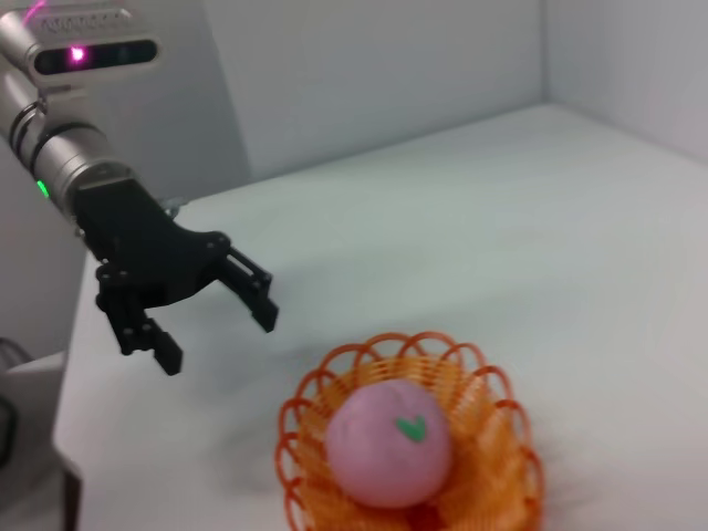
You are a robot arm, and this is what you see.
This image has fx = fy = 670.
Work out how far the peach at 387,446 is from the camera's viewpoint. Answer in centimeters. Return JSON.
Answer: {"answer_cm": 31.2}
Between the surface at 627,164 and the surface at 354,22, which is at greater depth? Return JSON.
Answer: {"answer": "surface at 354,22"}
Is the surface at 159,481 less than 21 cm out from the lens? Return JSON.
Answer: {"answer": false}
